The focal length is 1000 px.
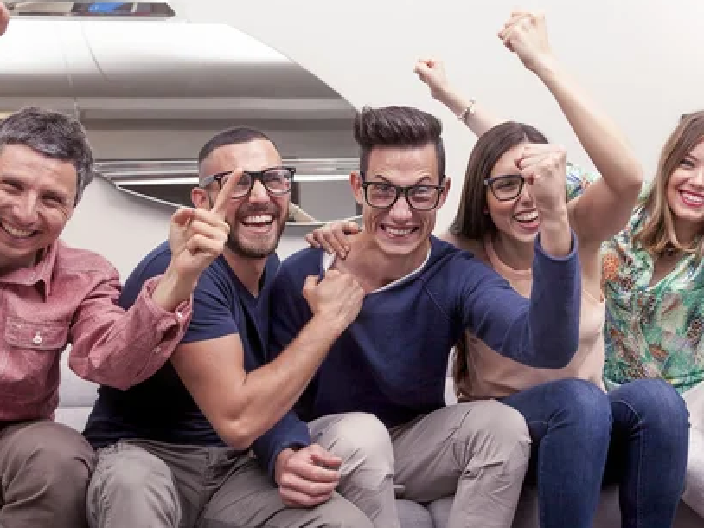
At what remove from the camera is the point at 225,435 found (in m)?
1.58

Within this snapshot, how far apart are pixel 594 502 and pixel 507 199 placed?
62 centimetres

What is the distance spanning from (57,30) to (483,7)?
1303 millimetres

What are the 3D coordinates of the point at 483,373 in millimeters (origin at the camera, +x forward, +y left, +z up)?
(2008, -264, -219)

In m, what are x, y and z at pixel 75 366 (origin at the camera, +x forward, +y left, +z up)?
(1.62, 0.45, -0.17)

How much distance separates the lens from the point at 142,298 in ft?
4.94

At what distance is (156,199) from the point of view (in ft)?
9.06

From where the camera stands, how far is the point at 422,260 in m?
1.94

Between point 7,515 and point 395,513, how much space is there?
0.62m

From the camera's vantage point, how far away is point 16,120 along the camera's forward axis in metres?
1.70

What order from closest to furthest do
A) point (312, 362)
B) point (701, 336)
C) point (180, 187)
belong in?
1. point (312, 362)
2. point (701, 336)
3. point (180, 187)

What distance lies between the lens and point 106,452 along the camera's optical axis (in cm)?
163

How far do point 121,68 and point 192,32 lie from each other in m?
0.23

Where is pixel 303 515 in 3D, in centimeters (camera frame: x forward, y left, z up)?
(158, 8, -40)

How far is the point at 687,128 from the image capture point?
2.23m

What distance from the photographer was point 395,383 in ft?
6.19

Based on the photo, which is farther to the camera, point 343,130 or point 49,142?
point 343,130

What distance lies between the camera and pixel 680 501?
2023mm

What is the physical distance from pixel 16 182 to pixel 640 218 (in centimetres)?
135

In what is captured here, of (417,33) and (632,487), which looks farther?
(417,33)

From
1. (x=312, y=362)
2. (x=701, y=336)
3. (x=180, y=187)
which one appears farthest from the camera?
(x=180, y=187)

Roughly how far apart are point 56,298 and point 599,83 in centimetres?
216

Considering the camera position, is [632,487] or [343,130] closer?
[632,487]
